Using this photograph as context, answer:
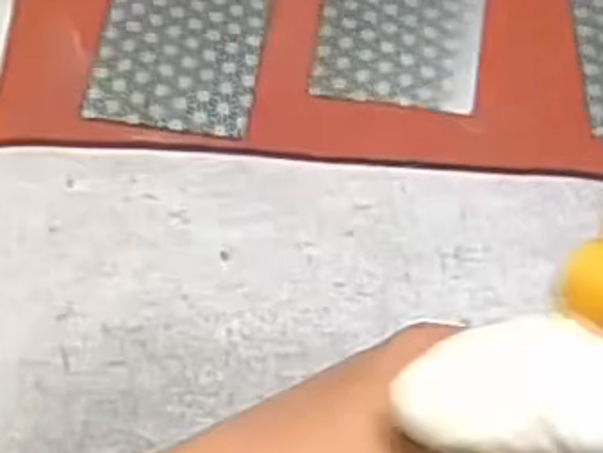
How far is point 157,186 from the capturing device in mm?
392

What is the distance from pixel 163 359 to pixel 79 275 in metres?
0.044

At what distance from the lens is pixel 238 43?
40.2 centimetres

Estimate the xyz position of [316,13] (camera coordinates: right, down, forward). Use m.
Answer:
(0.006, -0.082, 0.404)

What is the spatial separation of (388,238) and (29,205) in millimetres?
132

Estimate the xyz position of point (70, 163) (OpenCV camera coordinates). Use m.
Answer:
(-0.086, -0.024, 0.398)

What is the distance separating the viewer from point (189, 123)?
0.391 meters

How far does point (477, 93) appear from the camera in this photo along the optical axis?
0.386m

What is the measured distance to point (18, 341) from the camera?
372 millimetres

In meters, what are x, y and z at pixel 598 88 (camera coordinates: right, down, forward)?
(0.112, -0.052, 0.384)

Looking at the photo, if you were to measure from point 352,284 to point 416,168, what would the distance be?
51 mm

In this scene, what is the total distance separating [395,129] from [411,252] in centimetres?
4.7

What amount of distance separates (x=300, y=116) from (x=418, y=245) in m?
0.065

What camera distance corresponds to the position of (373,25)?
40.1 centimetres

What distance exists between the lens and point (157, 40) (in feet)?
1.323

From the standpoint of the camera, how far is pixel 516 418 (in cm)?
22.4

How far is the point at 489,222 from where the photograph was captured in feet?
1.237

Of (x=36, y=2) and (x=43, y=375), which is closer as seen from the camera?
(x=43, y=375)

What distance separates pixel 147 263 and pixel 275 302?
0.049m

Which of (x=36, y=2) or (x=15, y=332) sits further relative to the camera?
(x=36, y=2)
